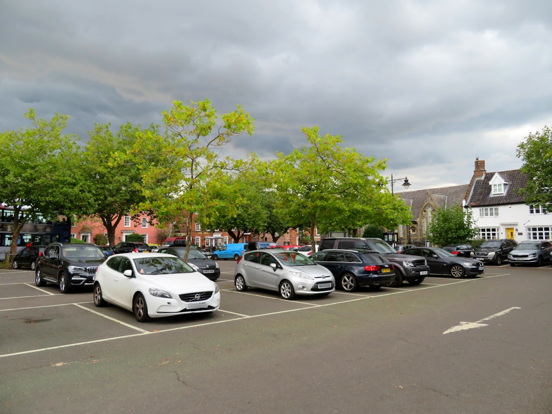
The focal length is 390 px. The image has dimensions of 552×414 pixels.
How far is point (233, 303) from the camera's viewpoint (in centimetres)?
1126

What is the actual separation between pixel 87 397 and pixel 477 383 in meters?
4.62

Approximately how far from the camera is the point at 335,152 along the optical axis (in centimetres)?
2159

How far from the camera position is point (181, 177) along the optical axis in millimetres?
14469

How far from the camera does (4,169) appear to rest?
2452 cm

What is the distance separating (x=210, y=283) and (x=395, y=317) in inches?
171

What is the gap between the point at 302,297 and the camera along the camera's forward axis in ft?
40.6

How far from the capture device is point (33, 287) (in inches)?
606

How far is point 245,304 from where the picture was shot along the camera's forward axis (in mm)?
11055

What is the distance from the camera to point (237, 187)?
47.9 ft

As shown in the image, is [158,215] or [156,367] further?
[158,215]

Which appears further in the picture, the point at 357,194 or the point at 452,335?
the point at 357,194

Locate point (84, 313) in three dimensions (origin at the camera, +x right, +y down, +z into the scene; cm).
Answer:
(-470, 262, 969)

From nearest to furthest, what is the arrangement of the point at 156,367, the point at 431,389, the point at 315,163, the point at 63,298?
the point at 431,389
the point at 156,367
the point at 63,298
the point at 315,163

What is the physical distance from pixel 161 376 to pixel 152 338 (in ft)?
7.21

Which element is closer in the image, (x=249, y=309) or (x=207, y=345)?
(x=207, y=345)

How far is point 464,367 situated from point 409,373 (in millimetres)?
900

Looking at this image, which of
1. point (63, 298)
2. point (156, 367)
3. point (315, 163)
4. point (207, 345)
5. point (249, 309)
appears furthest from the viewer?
point (315, 163)

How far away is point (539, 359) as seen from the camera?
580 centimetres

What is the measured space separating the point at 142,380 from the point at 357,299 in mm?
8072

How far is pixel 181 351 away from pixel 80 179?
25.2 metres

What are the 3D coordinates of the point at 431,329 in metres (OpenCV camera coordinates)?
(3.10, 2.43, 7.84)

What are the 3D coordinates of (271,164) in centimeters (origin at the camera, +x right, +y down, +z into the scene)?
(-18, -164, 1504)
